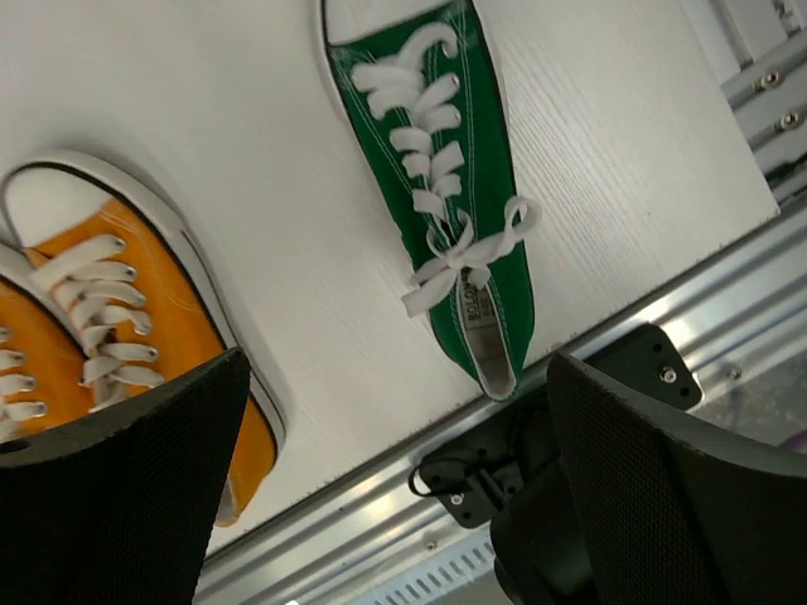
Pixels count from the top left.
> Quick check: is the orange sneaker @ [116, 257] more than 40 centimetres away from the fingertips on the gripper, as the crow flies? (yes/no)
no
> hey, in this photo is the green shoe @ [416, 88] on the left or right side of the orange sneaker @ [116, 257]?
right
> Considering only the image's vertical axis, to reach the green shoe @ [416, 88], which way does the orange sneaker @ [116, 257] need to move?
up
> Would going 20 centimetres forward leave the gripper's fingertips short of the green shoe @ [416, 88]? (yes/no)
no
